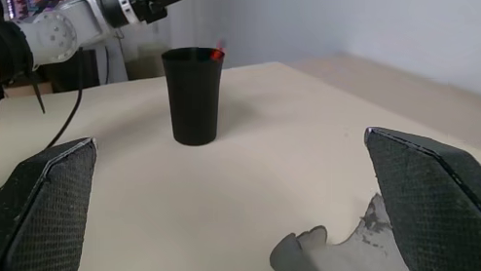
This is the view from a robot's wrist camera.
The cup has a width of 2.6 in.
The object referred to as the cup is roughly 5.2 in long.
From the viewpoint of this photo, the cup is 19.3 in away.
